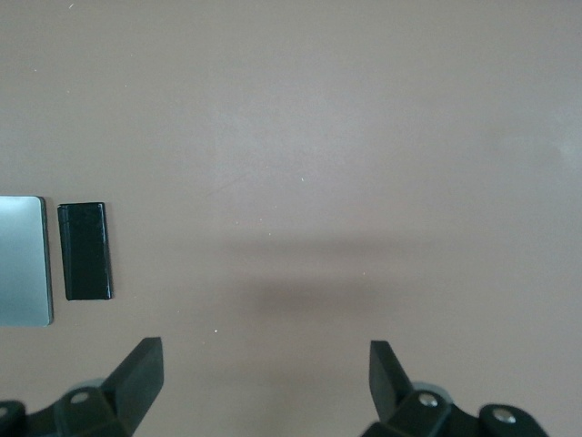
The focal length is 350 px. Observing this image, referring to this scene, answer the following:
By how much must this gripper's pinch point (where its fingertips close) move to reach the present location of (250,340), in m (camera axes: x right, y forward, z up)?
(-0.059, 0.413, -0.139)

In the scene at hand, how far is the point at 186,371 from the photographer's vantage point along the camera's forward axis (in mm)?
582

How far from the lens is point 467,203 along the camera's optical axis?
55.4 centimetres

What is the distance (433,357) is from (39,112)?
740 mm

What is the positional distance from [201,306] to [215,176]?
212mm

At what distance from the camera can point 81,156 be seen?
548mm

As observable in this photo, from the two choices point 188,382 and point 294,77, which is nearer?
point 294,77

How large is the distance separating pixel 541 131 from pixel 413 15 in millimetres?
268

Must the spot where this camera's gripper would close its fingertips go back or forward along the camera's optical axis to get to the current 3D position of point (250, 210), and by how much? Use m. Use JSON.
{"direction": "forward", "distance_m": 0.392}

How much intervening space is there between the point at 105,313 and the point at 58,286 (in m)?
0.088

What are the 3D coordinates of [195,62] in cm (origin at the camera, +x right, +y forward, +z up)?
(-15.0, 53.3, 24.0)

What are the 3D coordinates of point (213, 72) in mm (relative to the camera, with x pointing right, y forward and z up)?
(-122, 534, 225)

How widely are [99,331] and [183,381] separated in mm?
161

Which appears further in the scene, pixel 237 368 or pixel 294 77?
pixel 237 368

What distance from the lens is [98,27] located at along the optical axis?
0.528m

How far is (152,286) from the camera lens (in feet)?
1.865

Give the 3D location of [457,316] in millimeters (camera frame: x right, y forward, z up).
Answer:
(269, 572, -158)

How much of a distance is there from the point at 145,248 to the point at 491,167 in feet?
1.842

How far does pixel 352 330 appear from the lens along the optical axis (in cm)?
57.5

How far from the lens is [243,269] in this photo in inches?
22.25

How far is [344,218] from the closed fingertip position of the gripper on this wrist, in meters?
0.408

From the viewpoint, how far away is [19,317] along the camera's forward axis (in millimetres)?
565

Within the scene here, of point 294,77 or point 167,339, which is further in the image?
point 167,339

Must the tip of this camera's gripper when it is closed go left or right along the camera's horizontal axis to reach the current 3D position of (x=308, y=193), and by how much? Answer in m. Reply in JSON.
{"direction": "right", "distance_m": 0.035}

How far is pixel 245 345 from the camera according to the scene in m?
0.578
